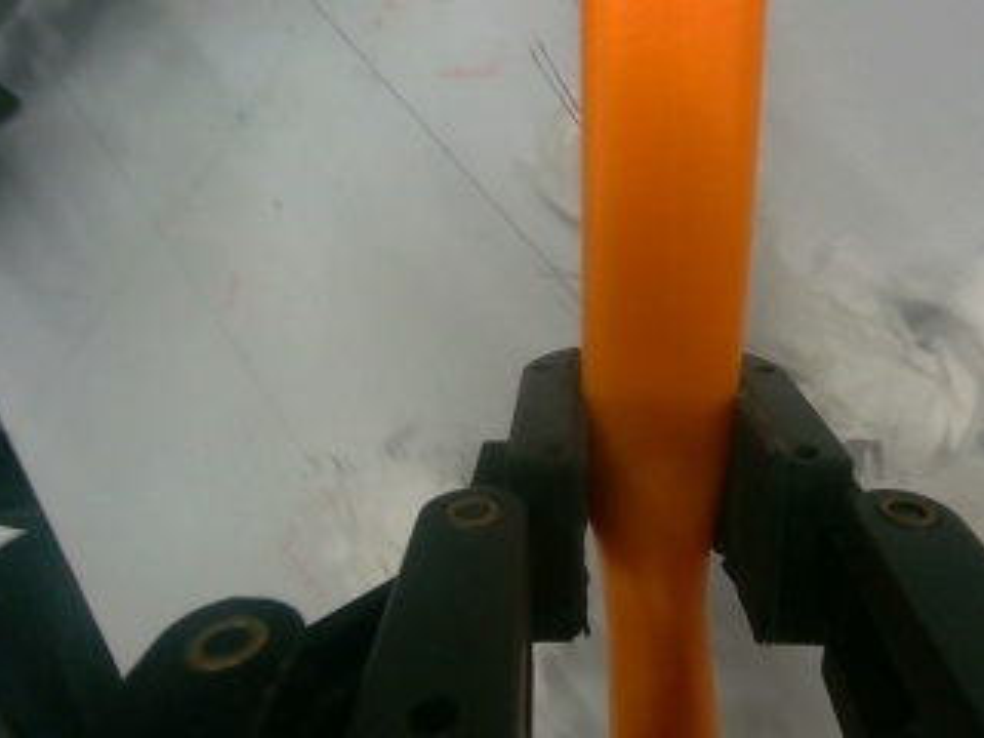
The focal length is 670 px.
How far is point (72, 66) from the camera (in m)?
0.245
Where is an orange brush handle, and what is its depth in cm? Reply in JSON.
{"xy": [674, 50], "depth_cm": 7.7}
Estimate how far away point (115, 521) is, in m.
0.223
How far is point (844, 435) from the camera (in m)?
0.138
